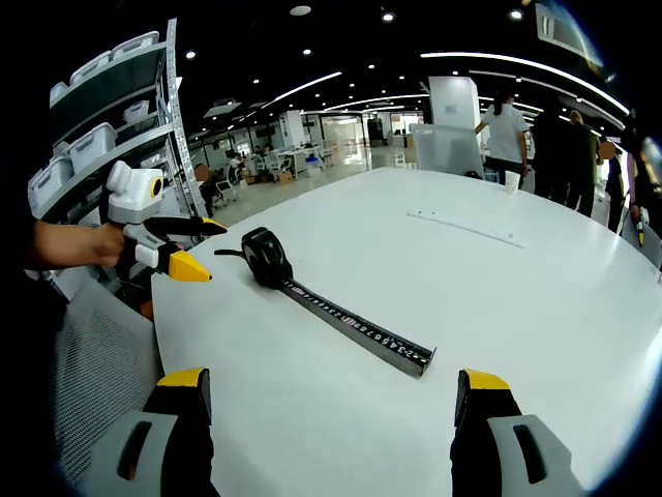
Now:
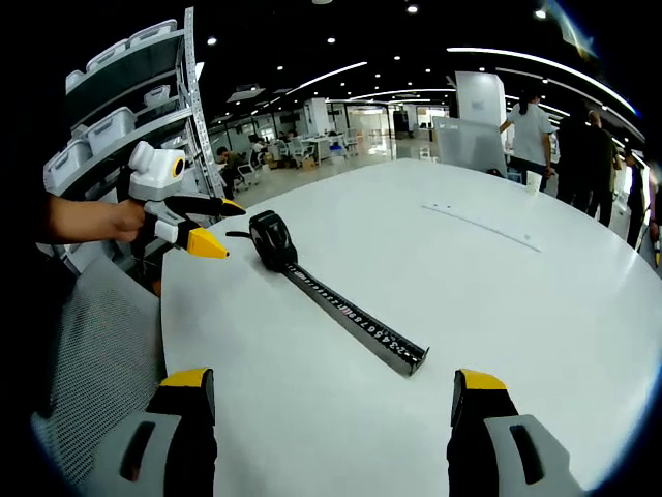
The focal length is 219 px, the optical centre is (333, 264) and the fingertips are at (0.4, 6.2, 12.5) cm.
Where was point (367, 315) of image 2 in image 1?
[372, 324]
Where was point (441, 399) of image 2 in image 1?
[444, 399]
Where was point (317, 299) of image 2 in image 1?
[318, 313]
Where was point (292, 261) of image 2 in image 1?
[288, 277]
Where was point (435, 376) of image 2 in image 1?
[440, 376]
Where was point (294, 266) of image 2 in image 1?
[290, 282]
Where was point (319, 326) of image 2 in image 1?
[319, 338]
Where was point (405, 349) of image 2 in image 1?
[413, 352]
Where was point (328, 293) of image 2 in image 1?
[329, 306]
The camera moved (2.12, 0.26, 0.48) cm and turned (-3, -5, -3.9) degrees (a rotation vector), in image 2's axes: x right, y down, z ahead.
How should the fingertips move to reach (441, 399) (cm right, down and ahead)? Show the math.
Match in image 1: (444, 399)
Lens distortion: too large to triangulate
Depth ≈ 14.8 cm
Right of the camera ≈ 9.3 cm
Down from the camera ≈ 11.7 cm
Offset = (right, down, depth) - fingertips = (9.3, 11.7, 14.8) - (0.4, 6.2, 12.5) = (8.9, 5.5, 2.3) cm
Between the fingers? no
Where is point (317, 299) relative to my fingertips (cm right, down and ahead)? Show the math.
Match in image 1: (318, 313)
Lens distortion: small
With the camera's turn undone = (318, 313) rotated by (3, 5, 3.9) degrees = (334, 301)
Shift in x = 334 - 317 = 17 px
Pixels from centre = 334 - 333 = 1 px
Depth = (focal length · move right - pixels from centre · move ahead) / shift = (219 · 2.12 - 1 · 0.48) / 17 = (464.28 - 0.48) / 17 = 463.8 / 17 = 27.3 cm
Right of the camera = (x - centre x) · depth / focal length = (317 - 333) · 27.3 / 219 = -2.0 cm
Down from the camera = (y - centre y) · depth / focal length = (299 - 264) · 27.3 / 219 = 4.4 cm
Offset = (right, down, depth) - fingertips = (-2.0, 4.4, 27.3) - (0.4, 6.2, 12.5) = (-2.4, -1.8, 14.8) cm
Between the fingers? no
